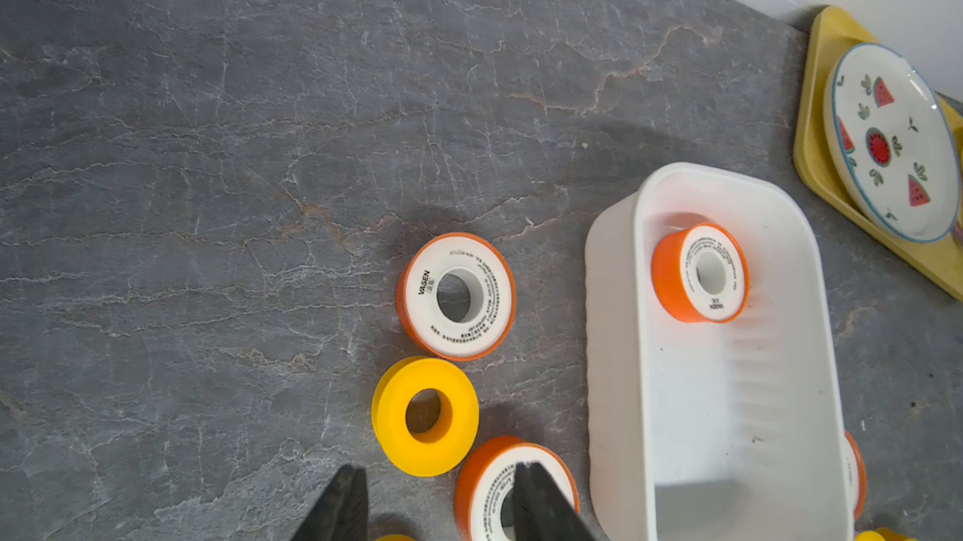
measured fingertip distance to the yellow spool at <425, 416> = 15.3 centimetres.
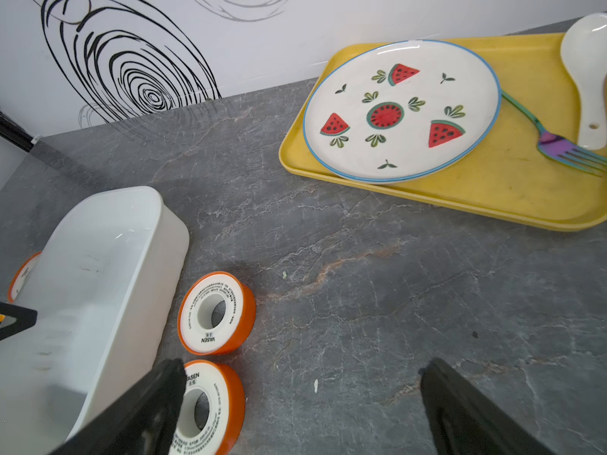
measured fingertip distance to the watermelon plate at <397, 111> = 28.6 centimetres.
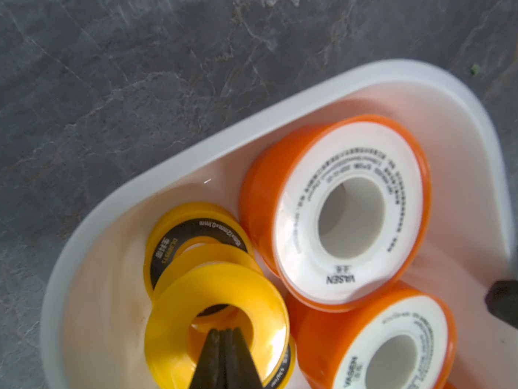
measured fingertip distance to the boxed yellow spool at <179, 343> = 1.7 centimetres.
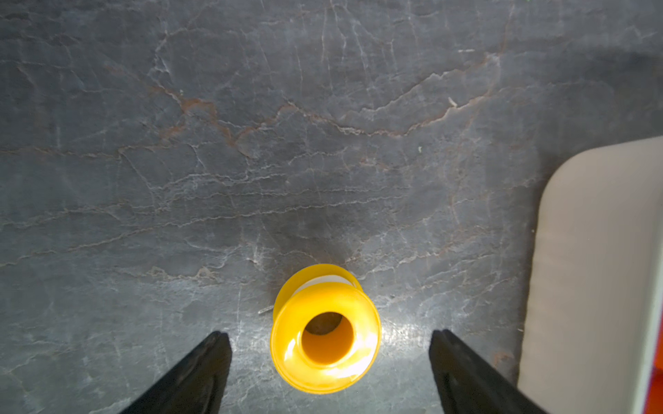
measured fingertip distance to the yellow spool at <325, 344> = 4.3 centimetres.
